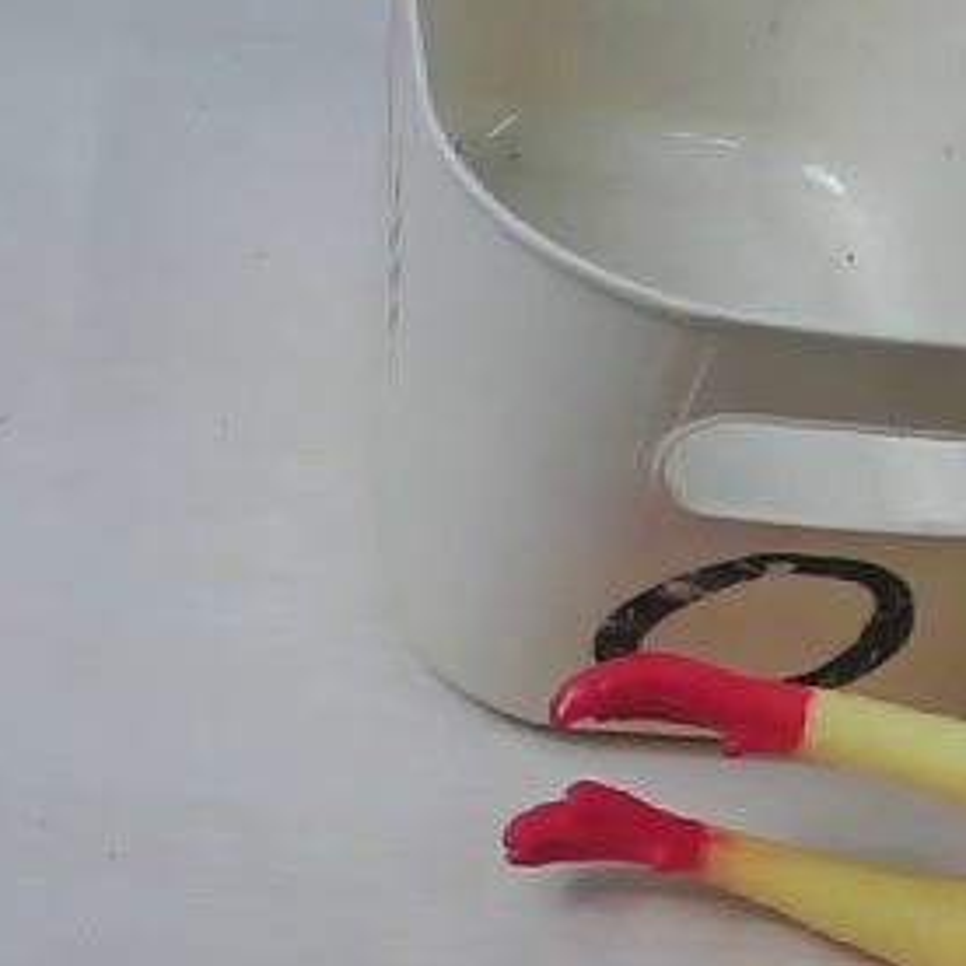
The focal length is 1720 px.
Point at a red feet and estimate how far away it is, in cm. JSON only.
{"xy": [757, 715], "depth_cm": 31.8}
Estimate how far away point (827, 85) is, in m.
0.509
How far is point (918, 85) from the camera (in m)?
0.488
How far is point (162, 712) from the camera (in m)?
0.387
